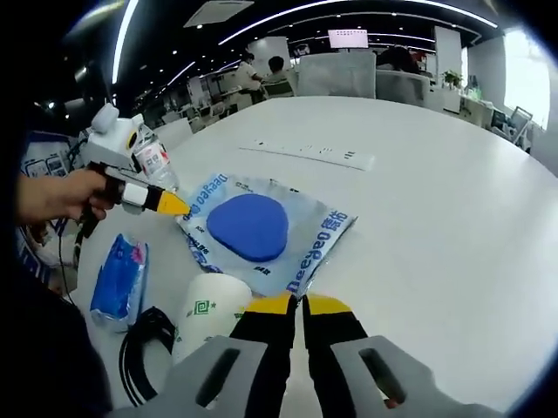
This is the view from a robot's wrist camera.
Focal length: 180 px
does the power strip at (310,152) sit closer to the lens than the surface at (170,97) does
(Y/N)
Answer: Y
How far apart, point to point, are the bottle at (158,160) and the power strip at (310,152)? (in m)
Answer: 0.286
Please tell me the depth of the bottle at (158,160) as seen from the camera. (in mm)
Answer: 257
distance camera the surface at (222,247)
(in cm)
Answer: 19.5
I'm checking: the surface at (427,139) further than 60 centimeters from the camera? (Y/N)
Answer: N
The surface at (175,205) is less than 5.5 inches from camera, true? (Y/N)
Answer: N
